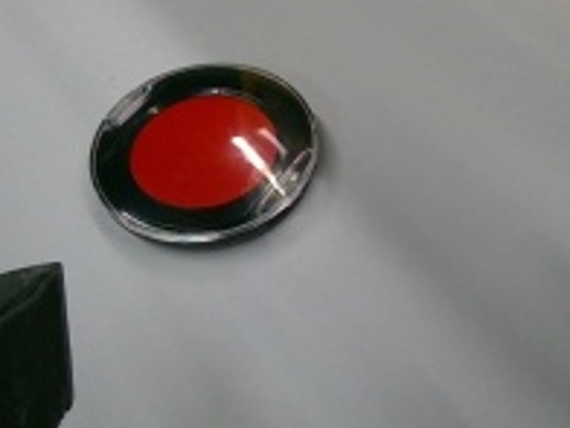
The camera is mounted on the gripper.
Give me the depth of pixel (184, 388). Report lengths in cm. Maybe 14.1 centimetres.
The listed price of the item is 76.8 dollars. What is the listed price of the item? The listed price of the item is 76.8 dollars.
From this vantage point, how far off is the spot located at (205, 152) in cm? Estimated at 17.2 centimetres.
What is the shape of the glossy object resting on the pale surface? The glossy object is round.
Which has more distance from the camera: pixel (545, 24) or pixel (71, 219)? Pixel (545, 24), it's more distant.
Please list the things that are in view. A shiny red and black disc, a dark gripper part, and a pale surface
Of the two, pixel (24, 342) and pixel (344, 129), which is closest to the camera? pixel (24, 342)
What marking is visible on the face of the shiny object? It has a solid red area surrounded by a black border.
